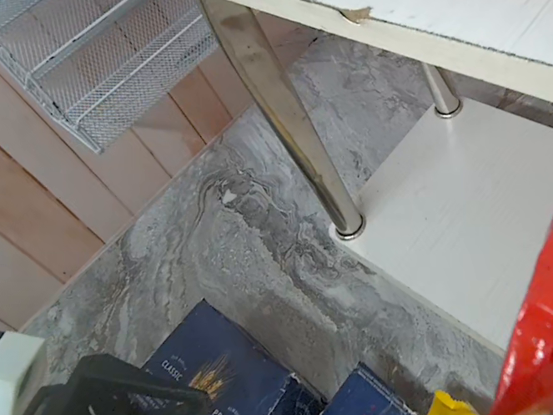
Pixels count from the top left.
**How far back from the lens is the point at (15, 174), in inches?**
30.3in.

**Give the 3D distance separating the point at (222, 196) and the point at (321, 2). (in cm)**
53.4cm.

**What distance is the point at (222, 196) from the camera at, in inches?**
30.1in.

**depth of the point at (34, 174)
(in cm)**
78.2cm.

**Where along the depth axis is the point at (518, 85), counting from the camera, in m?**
0.177m.

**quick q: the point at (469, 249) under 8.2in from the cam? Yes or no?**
No.

